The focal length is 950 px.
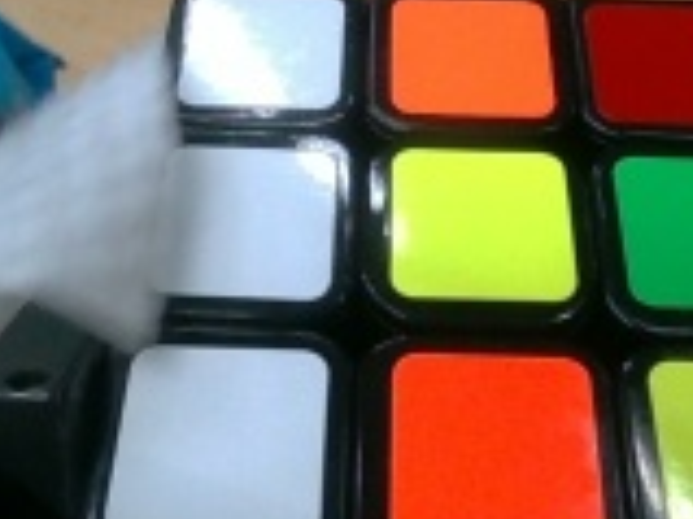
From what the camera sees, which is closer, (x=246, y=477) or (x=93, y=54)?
(x=246, y=477)

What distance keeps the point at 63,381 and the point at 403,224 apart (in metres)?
0.03

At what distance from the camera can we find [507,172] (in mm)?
84

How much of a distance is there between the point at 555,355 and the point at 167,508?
0.03 meters

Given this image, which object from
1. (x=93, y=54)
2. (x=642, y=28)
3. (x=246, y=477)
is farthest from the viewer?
(x=93, y=54)

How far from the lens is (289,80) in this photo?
9.0 centimetres

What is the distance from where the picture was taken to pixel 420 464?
7.0 cm

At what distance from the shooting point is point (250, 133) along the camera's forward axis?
88 millimetres

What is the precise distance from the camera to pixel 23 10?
18.42 inches

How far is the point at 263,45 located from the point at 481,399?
0.04 meters

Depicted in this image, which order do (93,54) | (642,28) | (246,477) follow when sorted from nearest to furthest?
(246,477) → (642,28) → (93,54)

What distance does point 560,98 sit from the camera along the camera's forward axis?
0.289 feet

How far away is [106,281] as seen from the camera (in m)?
0.08

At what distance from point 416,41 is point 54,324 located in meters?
0.04

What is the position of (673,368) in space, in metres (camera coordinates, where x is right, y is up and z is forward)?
(0.026, -0.009, 0.074)

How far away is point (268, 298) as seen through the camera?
77mm

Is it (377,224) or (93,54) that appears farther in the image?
(93,54)

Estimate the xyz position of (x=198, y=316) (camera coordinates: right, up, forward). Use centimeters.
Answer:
(-1.2, -0.5, 7.7)

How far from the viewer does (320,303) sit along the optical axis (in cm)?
7.7

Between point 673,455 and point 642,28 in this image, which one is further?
point 642,28

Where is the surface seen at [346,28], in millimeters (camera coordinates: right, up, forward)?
(0, 23, 93)

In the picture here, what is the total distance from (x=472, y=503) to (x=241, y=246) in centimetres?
2.9
